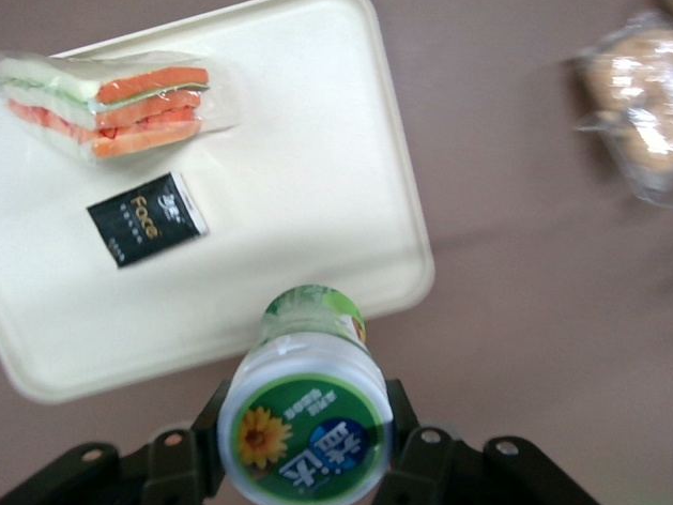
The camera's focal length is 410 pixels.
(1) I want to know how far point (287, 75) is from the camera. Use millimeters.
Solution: The distance between the lens and point (287, 75) is 330 millimeters.
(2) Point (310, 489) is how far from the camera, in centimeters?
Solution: Looking through the camera, point (310, 489) is about 12.3 centimeters away.
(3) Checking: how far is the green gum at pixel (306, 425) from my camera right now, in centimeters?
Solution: The green gum at pixel (306, 425) has a depth from the camera of 11.8 centimeters.
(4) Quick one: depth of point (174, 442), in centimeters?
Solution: From the lens, point (174, 442) is about 10.5 centimeters away.
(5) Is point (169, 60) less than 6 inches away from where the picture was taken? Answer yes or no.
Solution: No.
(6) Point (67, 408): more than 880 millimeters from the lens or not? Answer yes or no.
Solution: No.
